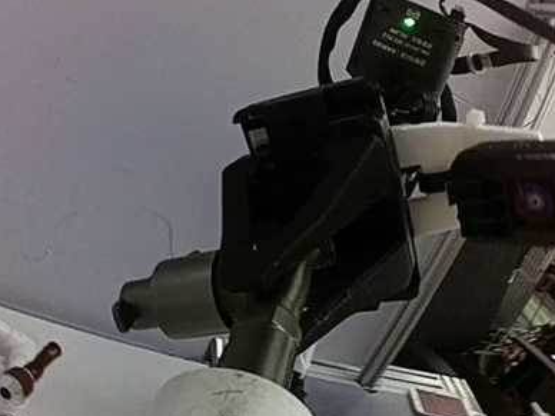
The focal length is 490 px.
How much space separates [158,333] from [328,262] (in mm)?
677

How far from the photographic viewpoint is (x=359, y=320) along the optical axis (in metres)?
0.85

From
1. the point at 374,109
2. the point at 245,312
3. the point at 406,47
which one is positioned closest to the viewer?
the point at 245,312

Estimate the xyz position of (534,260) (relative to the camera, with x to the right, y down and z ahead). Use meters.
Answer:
(1.608, 0.311, 2.751)

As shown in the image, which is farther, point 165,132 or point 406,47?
point 165,132

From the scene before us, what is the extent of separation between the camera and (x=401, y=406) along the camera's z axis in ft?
2.81

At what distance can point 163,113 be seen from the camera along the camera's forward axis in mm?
652

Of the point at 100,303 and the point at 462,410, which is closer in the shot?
the point at 100,303

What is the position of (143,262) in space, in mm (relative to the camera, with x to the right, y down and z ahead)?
(-209, 85, 739)

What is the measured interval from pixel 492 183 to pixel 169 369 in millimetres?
681

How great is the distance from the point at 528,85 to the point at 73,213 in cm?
72.7

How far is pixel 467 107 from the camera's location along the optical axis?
2.304ft

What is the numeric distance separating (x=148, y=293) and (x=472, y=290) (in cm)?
158.0

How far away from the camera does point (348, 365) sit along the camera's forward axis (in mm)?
887

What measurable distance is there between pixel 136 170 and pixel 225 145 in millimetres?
134

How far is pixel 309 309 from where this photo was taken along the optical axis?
0.15 m

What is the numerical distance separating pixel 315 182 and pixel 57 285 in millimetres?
680

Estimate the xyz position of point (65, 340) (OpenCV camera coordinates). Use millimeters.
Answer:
(-333, 209, 697)

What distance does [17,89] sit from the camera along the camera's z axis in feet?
1.99

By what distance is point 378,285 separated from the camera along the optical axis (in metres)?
0.17

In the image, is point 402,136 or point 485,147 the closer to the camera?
point 485,147

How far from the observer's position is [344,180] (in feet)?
0.52

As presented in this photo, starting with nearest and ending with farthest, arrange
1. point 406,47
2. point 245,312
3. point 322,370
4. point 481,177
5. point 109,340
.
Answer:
point 245,312
point 481,177
point 406,47
point 109,340
point 322,370
